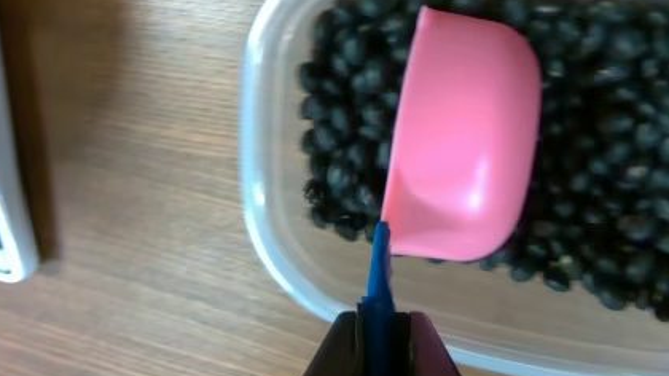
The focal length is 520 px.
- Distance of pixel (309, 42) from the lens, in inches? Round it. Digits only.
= 6
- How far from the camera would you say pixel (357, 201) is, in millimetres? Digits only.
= 176
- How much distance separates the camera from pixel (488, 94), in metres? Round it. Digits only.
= 0.13
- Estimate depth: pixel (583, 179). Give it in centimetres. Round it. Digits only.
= 15
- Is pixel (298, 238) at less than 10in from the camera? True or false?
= True.
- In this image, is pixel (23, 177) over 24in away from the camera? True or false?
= False.
